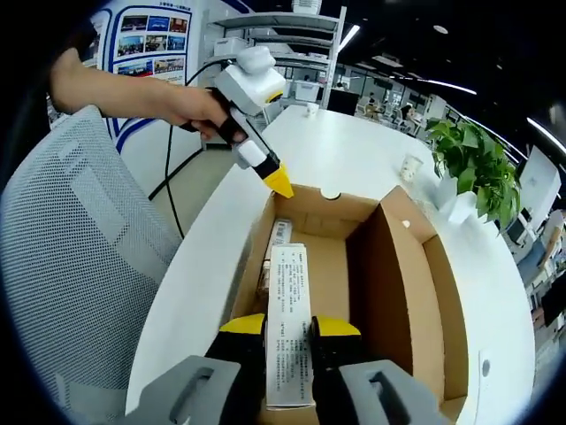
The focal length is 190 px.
Is the spot at [164, 266] in front of the spot at [233, 189], as seen from the camera? (Y/N)
Y
How much deeper does the spot at [283, 212] sit in the image than the spot at [369, 371] (inches)? Tell me briefly.
by 9.1 in
Which of these is closer to the viewer: the spot at [214, 182] or the spot at [235, 365]? Tell me briefly.
the spot at [235, 365]
From the camera, how far is the spot at [175, 289] (inches)? Tell me briefly.
8.4 in.
